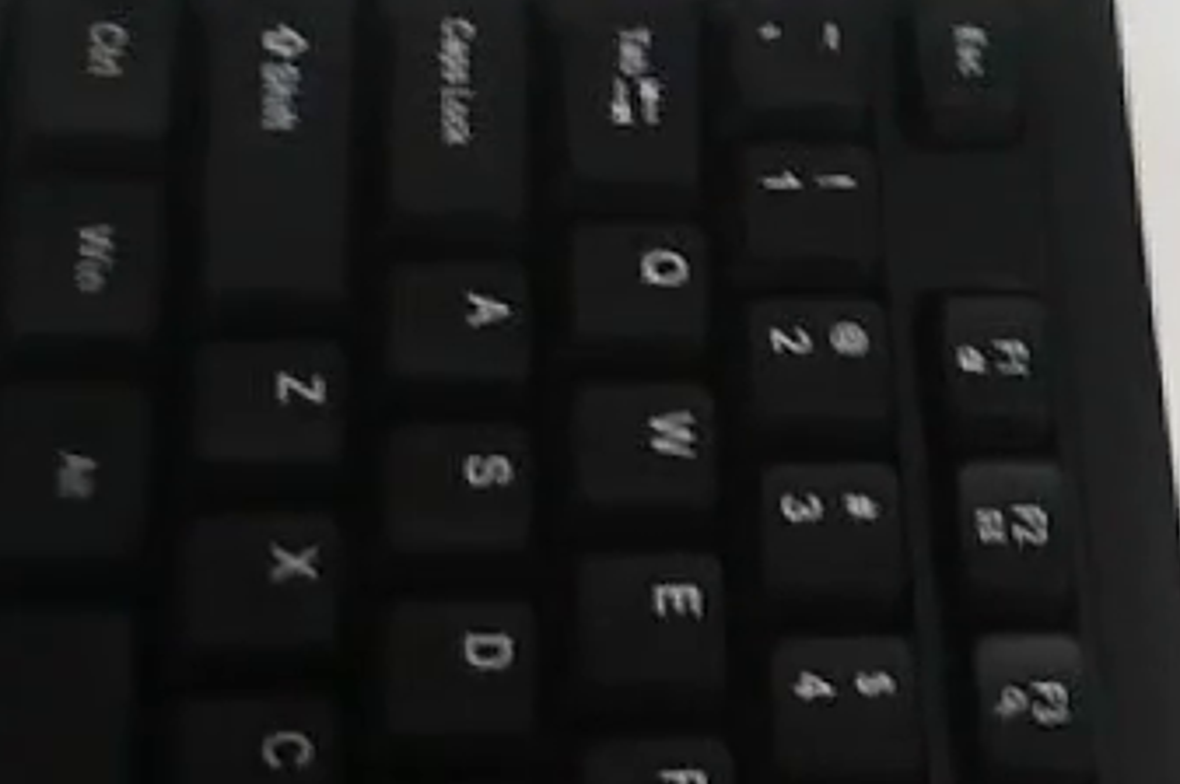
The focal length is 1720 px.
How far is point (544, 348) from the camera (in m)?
0.182
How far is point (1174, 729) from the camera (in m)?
0.176
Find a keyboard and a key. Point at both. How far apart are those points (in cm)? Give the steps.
Keyboard: at (407, 414), depth ≈ 17.8 cm
Key: at (453, 47), depth ≈ 19.0 cm
Gap in the image plane ≈ 4.1 cm
Depth gap = 19.0 - 17.8 = 1.2 cm
Total distance = √(gap in the image plane² + depth gap²) = √(4.1² + 1.2²) = 4.3 cm
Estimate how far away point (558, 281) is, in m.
0.184
